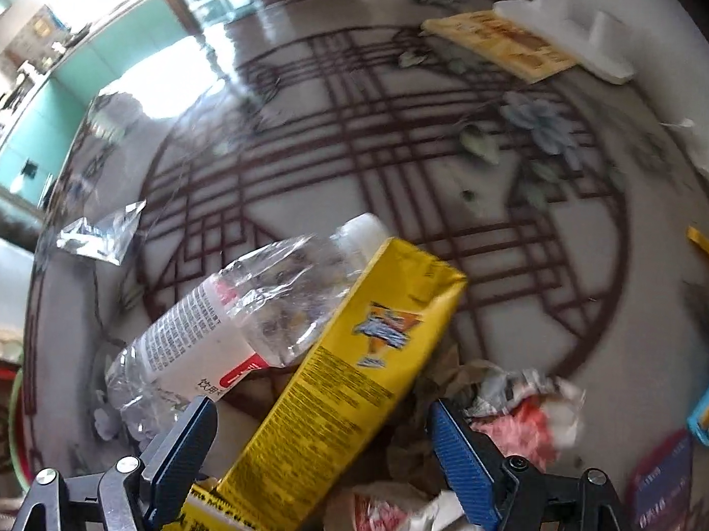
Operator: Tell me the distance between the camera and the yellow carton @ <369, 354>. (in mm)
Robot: 114 mm
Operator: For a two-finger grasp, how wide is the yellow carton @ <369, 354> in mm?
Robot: 37 mm
